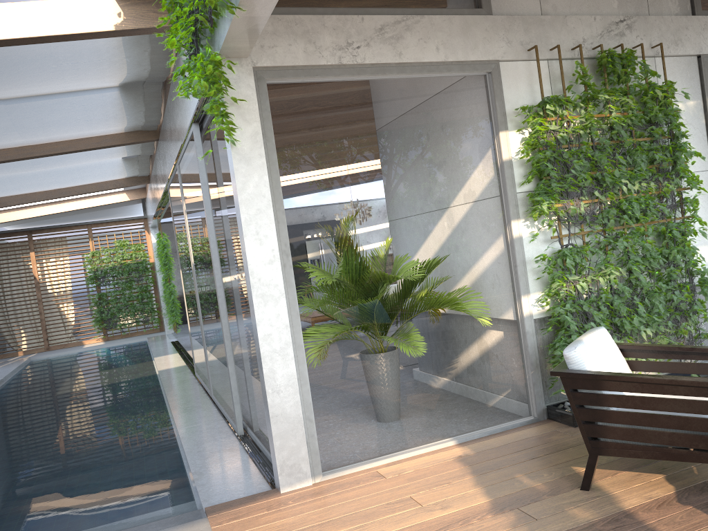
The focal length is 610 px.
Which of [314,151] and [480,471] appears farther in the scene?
[314,151]

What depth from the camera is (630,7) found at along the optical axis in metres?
4.92

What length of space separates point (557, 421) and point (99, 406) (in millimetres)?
5841

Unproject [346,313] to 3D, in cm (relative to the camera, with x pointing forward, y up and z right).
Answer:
(405, -32, -5)

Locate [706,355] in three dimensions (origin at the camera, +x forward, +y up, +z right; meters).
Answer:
(3.54, -0.52, 2.03)

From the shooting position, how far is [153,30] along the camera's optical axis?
4912 mm

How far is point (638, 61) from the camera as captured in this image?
4679 millimetres

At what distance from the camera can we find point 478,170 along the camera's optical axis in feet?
14.5

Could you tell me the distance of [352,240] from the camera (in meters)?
4.07

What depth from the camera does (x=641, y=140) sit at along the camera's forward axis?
4.61 meters

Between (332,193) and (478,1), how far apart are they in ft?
6.02

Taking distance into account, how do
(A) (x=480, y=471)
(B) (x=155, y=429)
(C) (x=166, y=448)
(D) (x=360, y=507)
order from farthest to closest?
(B) (x=155, y=429) → (C) (x=166, y=448) → (A) (x=480, y=471) → (D) (x=360, y=507)

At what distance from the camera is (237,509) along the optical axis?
3.65 m

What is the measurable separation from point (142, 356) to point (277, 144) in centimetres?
949

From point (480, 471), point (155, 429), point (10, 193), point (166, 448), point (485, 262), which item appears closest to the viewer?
point (480, 471)

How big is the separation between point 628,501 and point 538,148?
96.0 inches

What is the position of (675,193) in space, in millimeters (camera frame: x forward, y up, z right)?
(5036, 593, 2644)

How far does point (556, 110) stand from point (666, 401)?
2268mm

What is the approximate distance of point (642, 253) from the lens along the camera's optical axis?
4.63 metres

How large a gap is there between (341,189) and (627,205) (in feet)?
7.05

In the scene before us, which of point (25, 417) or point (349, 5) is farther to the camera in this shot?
point (25, 417)

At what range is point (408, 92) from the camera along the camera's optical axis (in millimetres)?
4244

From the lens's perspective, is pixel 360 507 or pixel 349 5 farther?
pixel 349 5
